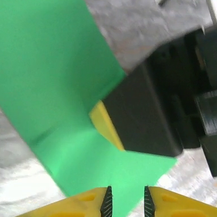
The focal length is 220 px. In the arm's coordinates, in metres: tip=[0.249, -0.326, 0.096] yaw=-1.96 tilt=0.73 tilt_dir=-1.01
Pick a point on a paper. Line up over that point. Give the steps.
Paper: pixel (43, 63)
Going straight down, the gripper lands at: (77, 174)
Offset right in the image ≈ -0.027 m
Offset up in the image ≈ 0.080 m
Image right, in the arm's axes = (cos(yaw), sin(yaw)) = (cos(-1.96), sin(-1.96)) = (-0.379, -0.925)
Image up, in the arm's axes = (-sin(yaw), cos(yaw)) = (0.925, -0.379)
Move = offset right · image right + offset up · image up = -0.027 · (-0.379, -0.925) + 0.080 · (0.925, -0.379) = (0.084, -0.005) m
Goal = tip + move = (0.249, -0.326) + (0.084, -0.005) = (0.333, -0.331) m
Length of the move = √(0.084² + (-0.005)²) = 0.084 m
Lined up before moving (within 0.02 m)? 0.084 ≥ 0.02, so no
